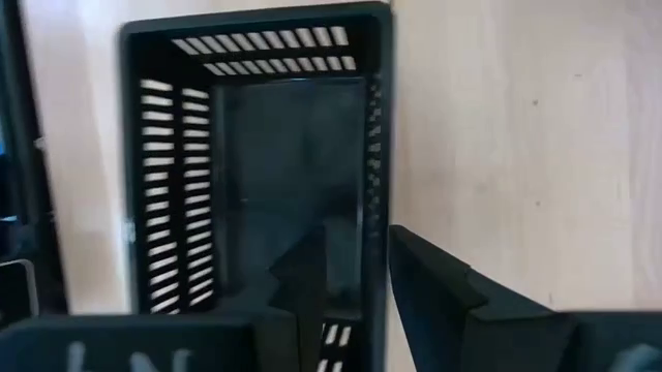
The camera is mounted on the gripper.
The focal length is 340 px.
wrist view, how much up or down to line the jaws with the black basket @ <256, 87>? -> up by 4.2 cm
Say whether the black basket @ <256, 87> is left of the gripper. True or false? -> true
Give the depth of the black basket @ <256, 87> relative to the camera. -> around 18.3 cm
